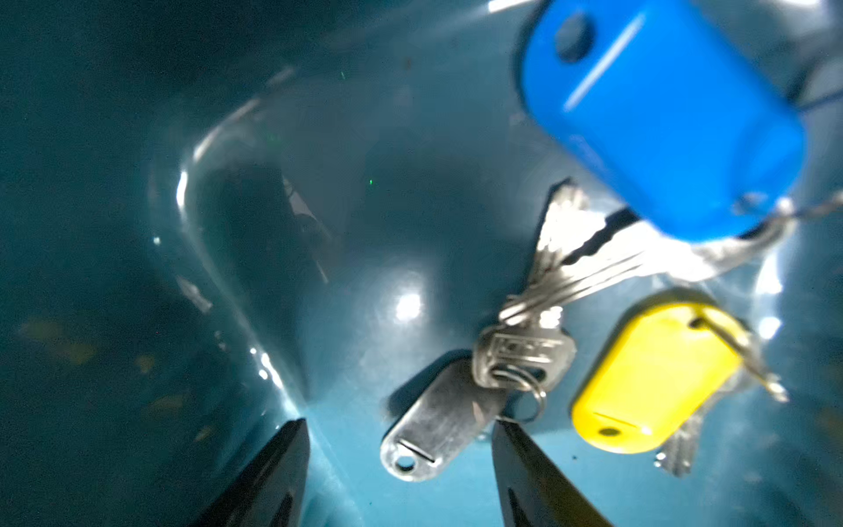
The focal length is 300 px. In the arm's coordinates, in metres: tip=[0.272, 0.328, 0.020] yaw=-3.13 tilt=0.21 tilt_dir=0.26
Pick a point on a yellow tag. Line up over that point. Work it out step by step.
Yellow tag: pixel (653, 378)
Going straight down, the gripper lands at: (412, 426)
Gap right in the picture: about 0.061 m
Gap up in the picture: about 0.032 m
Picture right, in the arm's axes = (cos(yaw), sin(yaw)) = (cos(-3.13), sin(-3.13)) = (-1.000, -0.012)
Picture up, in the arm's axes = (-sin(yaw), cos(yaw)) = (0.012, -1.000)
Move = gap right * picture right + gap up * picture up = 0.061 * (-1.000, -0.012) + 0.032 * (0.012, -1.000) = (-0.061, -0.033) m
Goal = tip + move = (0.272, 0.328) + (-0.061, -0.033) = (0.211, 0.295) m
Length of the move = sqrt((-0.061)^2 + (-0.033)^2) = 0.069 m
Lined up before moving (within 0.02 m)? 0.069 >= 0.02, so no
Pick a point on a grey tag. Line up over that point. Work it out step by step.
Grey tag: pixel (433, 424)
Going straight down, the gripper lands at: (412, 426)
Gap right in the picture: about 0.007 m
Gap up in the picture: about 0.003 m
Picture right, in the arm's axes = (cos(yaw), sin(yaw)) = (cos(-3.13), sin(-3.13)) = (-1.000, -0.012)
Picture up, in the arm's axes = (-sin(yaw), cos(yaw)) = (0.012, -1.000)
Move = gap right * picture right + gap up * picture up = 0.007 * (-1.000, -0.012) + 0.003 * (0.012, -1.000) = (-0.007, -0.003) m
Goal = tip + move = (0.272, 0.328) + (-0.007, -0.003) = (0.265, 0.325) m
Length of the move = sqrt((-0.007)^2 + (-0.003)^2) = 0.008 m
Lined up before moving (within 0.02 m)? 0.008 < 0.02, so yes
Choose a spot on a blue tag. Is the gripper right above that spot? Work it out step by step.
Blue tag: pixel (661, 115)
Going straight down, the gripper lands at: (412, 426)
Gap right in the picture: about 0.042 m
Gap up in the picture: about 0.088 m
Picture right, in the arm's axes = (cos(yaw), sin(yaw)) = (cos(-3.13), sin(-3.13)) = (-1.000, -0.012)
Picture up, in the arm's axes = (-sin(yaw), cos(yaw)) = (0.012, -1.000)
Move = gap right * picture right + gap up * picture up = 0.042 * (-1.000, -0.012) + 0.088 * (0.012, -1.000) = (-0.041, -0.089) m
Goal = tip + move = (0.272, 0.328) + (-0.041, -0.089) = (0.231, 0.239) m
Length of the move = sqrt((-0.041)^2 + (-0.089)^2) = 0.098 m
Lined up (within 0.02 m)? 0.098 >= 0.02, so no
